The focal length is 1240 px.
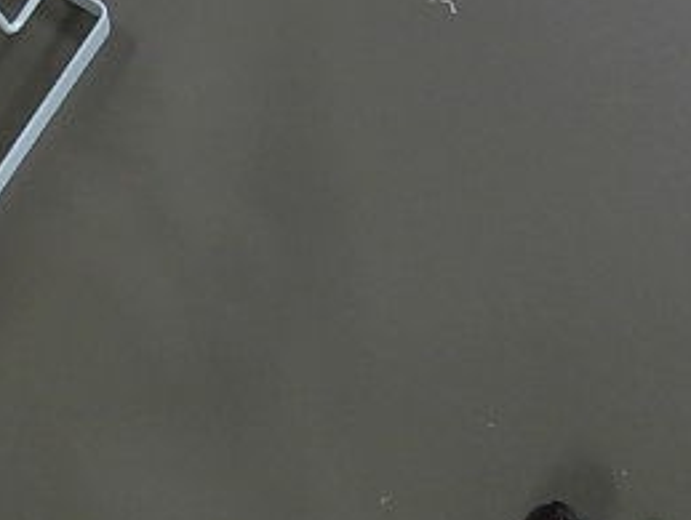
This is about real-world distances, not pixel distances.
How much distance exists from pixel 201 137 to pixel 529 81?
123mm

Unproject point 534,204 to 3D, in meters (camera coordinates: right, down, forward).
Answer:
(0.068, -0.020, 0.459)

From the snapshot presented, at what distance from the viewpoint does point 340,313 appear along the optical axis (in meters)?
0.443

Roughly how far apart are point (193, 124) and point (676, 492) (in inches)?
8.39

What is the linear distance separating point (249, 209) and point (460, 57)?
0.098 meters

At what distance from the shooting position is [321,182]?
454 mm

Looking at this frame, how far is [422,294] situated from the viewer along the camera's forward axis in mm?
448

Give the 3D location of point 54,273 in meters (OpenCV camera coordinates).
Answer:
(-0.104, 0.005, 0.437)

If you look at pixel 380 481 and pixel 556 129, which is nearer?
pixel 380 481

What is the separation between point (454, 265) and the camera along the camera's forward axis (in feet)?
1.481

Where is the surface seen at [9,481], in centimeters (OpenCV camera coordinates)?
(-11.6, 7.7, 41.9)

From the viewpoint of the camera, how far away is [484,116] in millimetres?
465

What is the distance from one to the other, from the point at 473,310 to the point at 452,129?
6.8 centimetres

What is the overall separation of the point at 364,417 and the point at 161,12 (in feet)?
0.553

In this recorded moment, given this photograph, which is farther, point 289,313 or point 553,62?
point 553,62

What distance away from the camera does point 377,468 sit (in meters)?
0.433

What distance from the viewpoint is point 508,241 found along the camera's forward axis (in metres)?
0.455

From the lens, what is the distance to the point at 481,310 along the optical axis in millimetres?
449

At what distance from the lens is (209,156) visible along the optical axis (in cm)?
45.2

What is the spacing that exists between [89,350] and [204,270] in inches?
1.96
